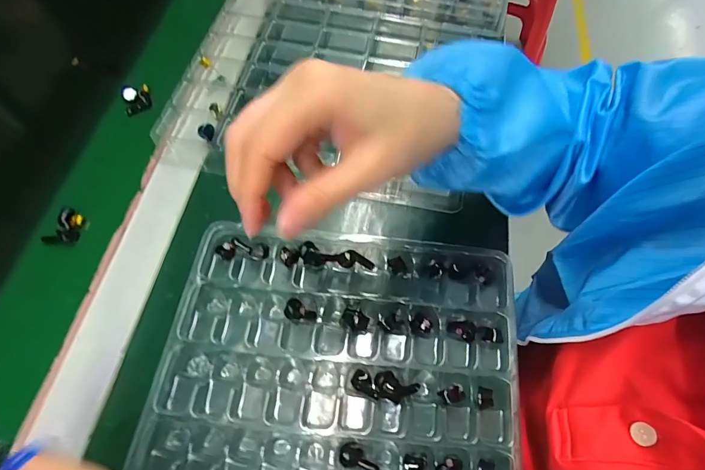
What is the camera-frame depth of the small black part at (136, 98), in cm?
41.5
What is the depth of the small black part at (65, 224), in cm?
34.1
